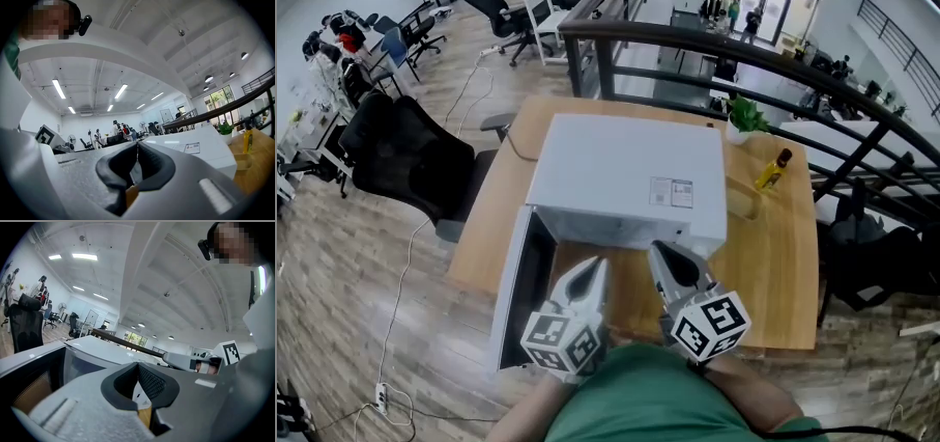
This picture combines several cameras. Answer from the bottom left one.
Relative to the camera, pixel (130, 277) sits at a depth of 1.116m.
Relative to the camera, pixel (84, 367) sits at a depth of 0.169m.
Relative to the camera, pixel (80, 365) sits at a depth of 0.164m.
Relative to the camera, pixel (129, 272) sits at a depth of 0.977m.
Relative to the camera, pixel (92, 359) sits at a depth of 0.177m.
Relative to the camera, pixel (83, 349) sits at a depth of 0.177m.
